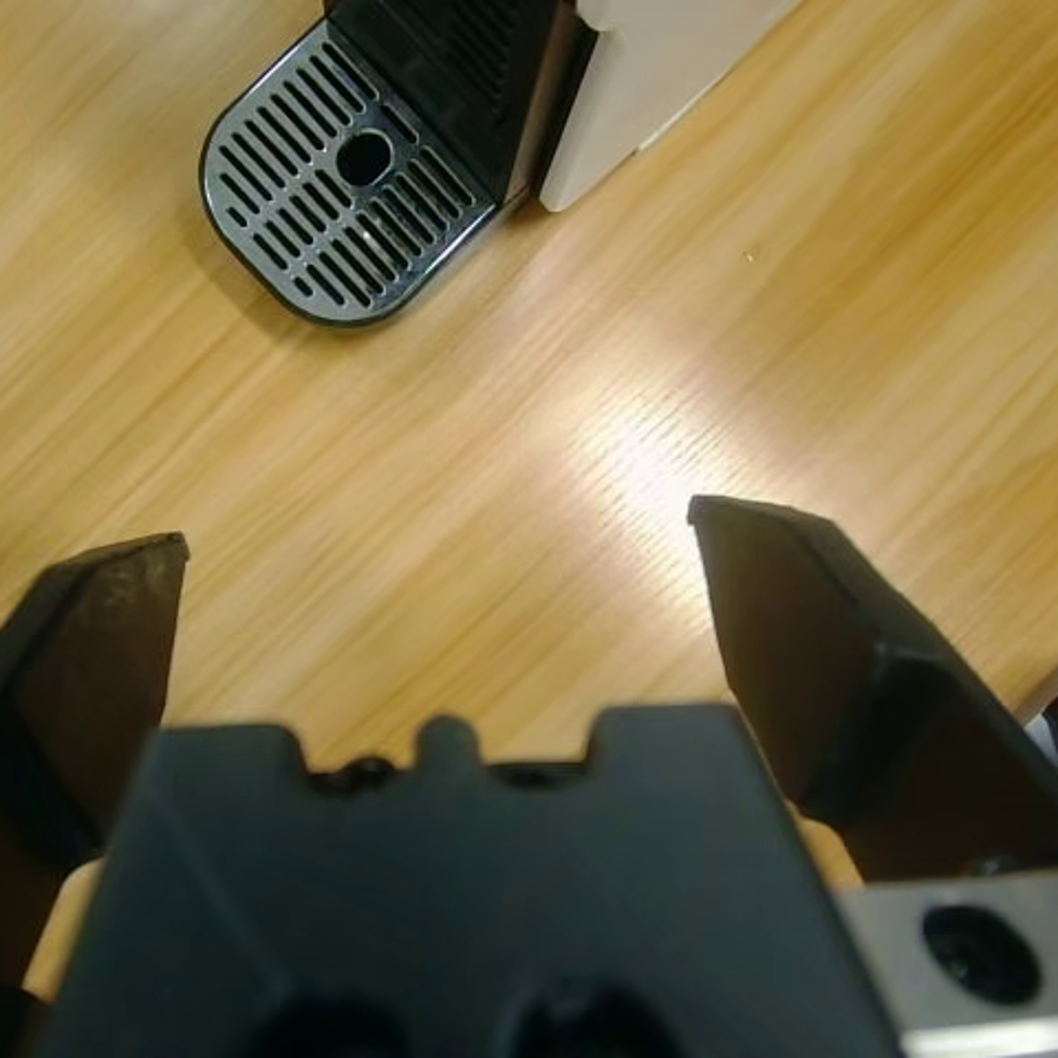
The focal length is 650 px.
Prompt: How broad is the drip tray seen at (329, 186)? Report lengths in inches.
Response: 3.4 in.

